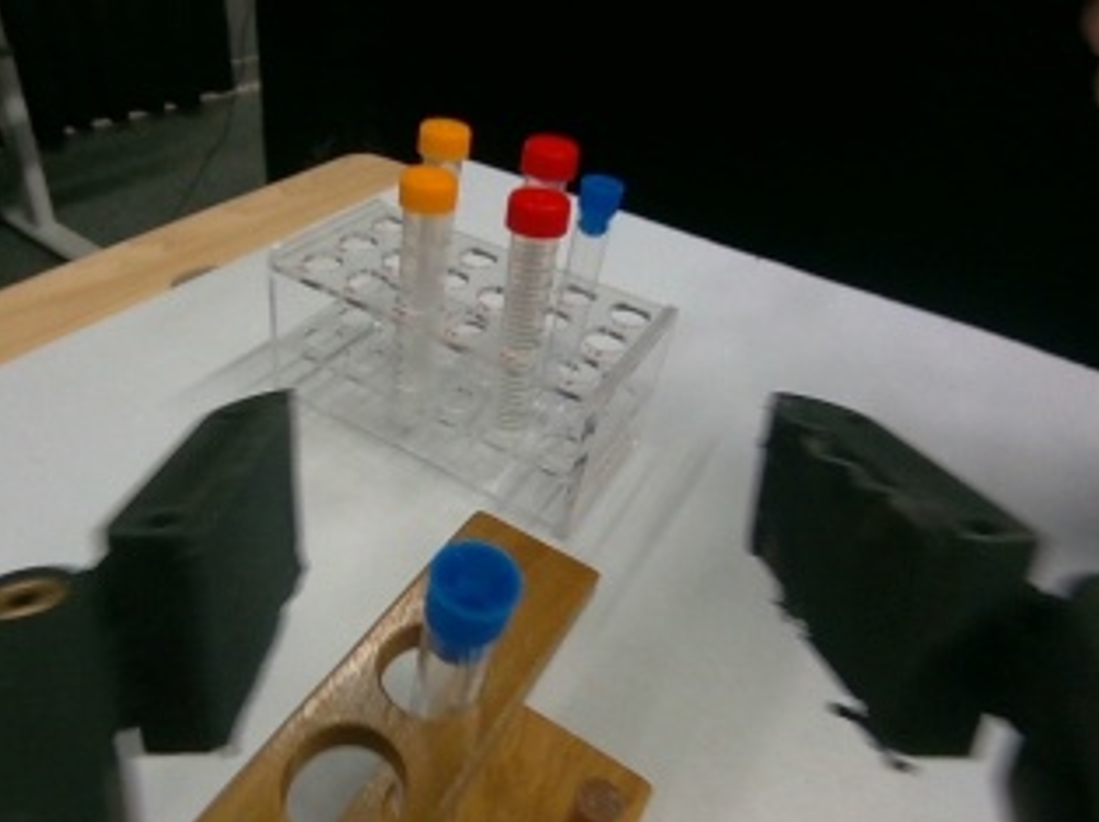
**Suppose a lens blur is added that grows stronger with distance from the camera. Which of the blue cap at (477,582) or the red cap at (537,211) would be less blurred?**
the blue cap

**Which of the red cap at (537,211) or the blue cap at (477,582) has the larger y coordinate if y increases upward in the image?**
the red cap

